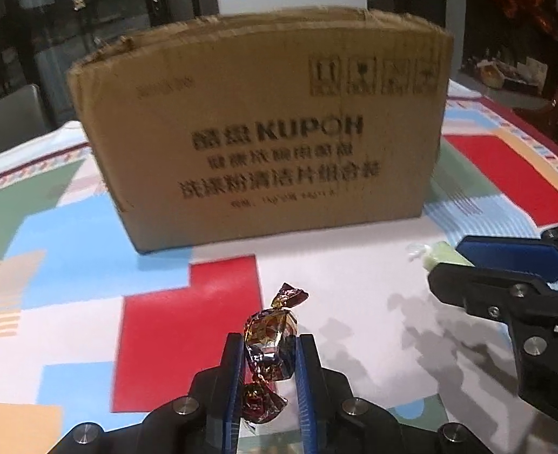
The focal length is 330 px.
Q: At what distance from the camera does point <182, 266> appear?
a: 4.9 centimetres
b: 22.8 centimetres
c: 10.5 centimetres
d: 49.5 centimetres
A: b
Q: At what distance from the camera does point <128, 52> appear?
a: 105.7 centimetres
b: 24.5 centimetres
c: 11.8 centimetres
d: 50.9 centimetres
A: b
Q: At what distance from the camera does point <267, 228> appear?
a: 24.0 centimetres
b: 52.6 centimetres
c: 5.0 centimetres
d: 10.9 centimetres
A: a
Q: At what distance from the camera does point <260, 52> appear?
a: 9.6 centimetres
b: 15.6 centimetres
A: b
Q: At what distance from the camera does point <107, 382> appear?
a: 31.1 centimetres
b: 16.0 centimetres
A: b
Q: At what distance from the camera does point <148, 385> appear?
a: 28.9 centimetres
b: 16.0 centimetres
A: b
